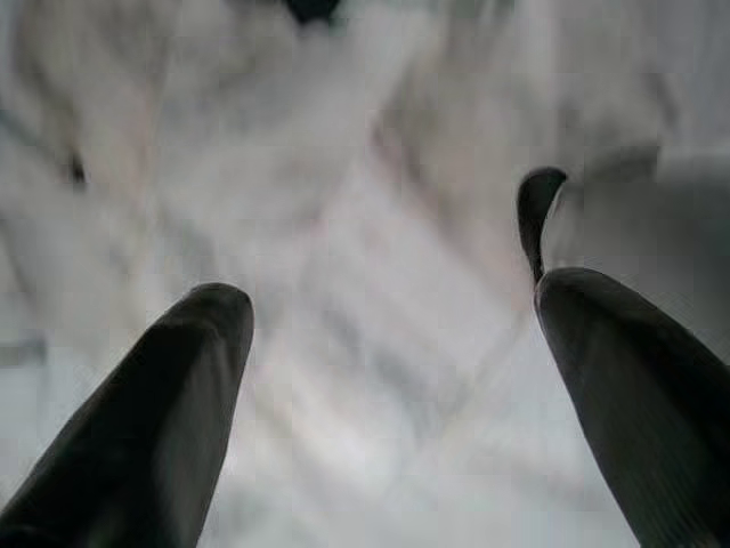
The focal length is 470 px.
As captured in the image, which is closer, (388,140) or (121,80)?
(388,140)

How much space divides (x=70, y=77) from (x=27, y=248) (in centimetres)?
32.9

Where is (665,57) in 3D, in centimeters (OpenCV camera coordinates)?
(33.4, -24.5, 50.9)

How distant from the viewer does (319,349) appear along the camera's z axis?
2.220 feet

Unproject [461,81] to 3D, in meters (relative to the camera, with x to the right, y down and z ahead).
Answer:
(0.118, -0.243, 0.571)

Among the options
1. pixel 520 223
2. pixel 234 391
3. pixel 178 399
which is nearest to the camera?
pixel 178 399

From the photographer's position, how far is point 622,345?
72mm

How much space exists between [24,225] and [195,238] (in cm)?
40.7

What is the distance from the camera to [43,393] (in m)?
0.882

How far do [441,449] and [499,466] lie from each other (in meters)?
0.079

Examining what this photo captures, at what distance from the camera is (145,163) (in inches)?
30.26

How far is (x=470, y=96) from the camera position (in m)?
0.570

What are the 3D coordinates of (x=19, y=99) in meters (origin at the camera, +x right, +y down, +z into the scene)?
(-0.655, -0.333, 0.862)

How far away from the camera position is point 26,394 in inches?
35.18

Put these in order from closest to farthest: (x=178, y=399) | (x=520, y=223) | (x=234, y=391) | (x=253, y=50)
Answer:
(x=178, y=399)
(x=234, y=391)
(x=520, y=223)
(x=253, y=50)

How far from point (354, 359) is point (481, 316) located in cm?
19.2

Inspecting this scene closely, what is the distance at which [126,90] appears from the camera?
0.793m

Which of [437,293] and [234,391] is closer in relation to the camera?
[234,391]

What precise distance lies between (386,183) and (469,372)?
27.9cm

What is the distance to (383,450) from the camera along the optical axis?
0.671 m

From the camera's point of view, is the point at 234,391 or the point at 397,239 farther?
the point at 397,239

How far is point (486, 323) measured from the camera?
0.604 meters

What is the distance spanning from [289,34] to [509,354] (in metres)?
0.524
